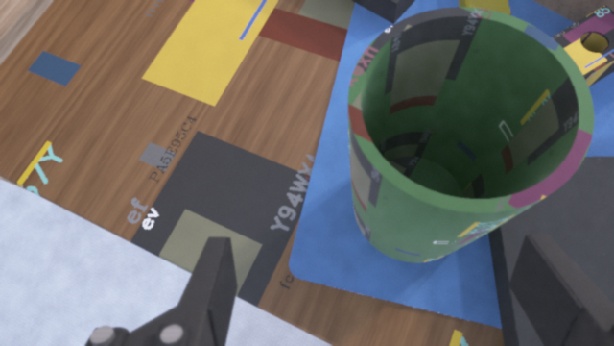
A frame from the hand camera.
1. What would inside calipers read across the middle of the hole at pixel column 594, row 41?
1.7 centimetres
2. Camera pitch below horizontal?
68 degrees
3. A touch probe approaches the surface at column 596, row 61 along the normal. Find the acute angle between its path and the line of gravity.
0 degrees
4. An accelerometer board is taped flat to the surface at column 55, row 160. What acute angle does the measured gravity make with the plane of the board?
90 degrees
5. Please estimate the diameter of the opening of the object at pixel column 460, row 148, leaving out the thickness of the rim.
7.6 centimetres
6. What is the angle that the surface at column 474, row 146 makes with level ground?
88 degrees
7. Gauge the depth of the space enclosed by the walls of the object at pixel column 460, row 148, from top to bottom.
13.1 centimetres
